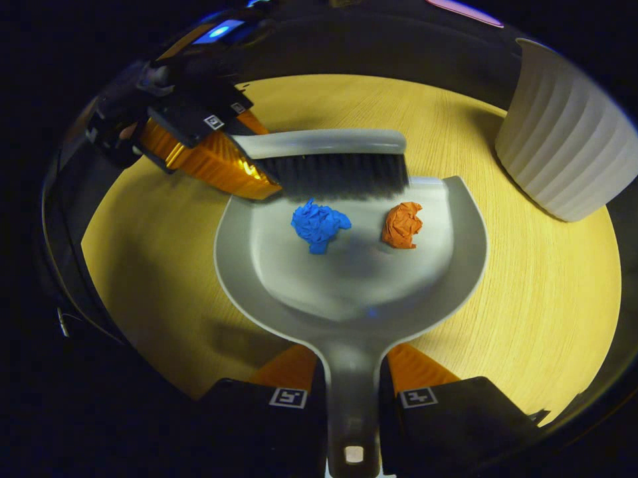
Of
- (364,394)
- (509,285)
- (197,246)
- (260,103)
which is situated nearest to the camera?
(364,394)

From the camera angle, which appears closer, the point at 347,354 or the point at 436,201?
the point at 347,354

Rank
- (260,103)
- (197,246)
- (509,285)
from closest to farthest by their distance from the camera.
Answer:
1. (509,285)
2. (197,246)
3. (260,103)

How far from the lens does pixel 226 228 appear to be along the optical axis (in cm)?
16.2

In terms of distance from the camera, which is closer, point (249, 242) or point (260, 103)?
point (249, 242)

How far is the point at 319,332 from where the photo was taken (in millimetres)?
124

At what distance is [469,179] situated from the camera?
0.175 meters

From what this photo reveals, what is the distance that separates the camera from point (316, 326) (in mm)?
131

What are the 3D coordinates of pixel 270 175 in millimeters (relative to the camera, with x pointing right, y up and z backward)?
(-39, 56, -157)

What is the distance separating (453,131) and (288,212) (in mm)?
254

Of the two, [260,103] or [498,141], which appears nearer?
[498,141]

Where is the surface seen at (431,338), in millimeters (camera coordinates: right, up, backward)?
(78, -81, -121)

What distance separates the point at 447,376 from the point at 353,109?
346 mm

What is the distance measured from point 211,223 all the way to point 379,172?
17.0 cm

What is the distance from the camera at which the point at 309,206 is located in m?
0.169

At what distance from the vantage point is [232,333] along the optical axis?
149mm

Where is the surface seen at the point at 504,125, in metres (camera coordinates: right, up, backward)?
(0.214, 0.163, -0.145)

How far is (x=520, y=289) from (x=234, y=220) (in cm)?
26.1

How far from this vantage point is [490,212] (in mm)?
155

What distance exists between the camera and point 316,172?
161 mm

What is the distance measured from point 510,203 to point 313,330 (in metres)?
0.237

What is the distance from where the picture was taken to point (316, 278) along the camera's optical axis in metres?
0.154

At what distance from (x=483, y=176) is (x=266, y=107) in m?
0.351
